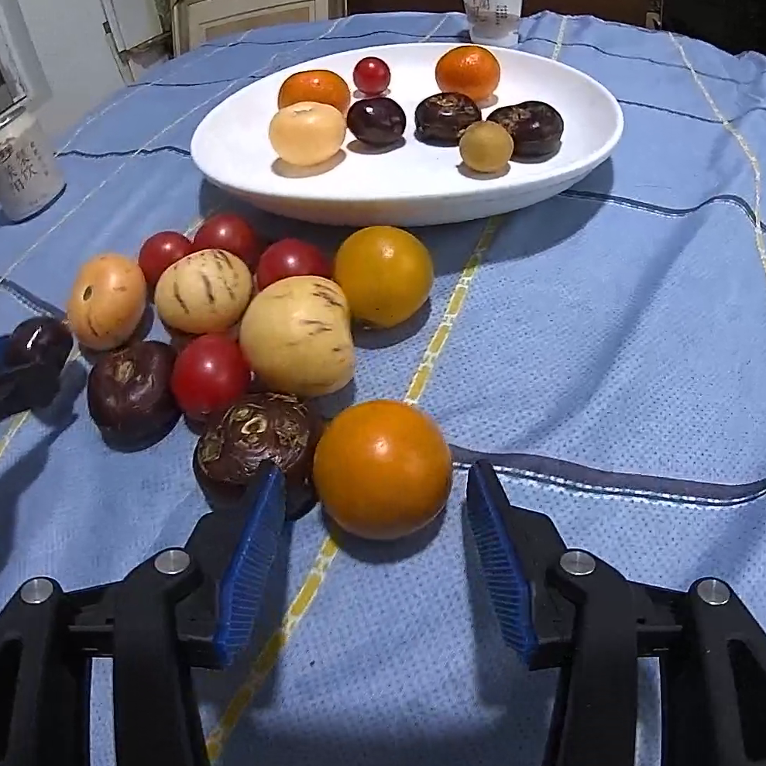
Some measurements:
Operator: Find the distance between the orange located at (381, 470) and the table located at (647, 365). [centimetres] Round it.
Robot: 11 centimeters
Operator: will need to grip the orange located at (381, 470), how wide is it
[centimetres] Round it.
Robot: 4 centimeters
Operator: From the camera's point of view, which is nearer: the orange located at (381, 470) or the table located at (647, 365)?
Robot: The orange
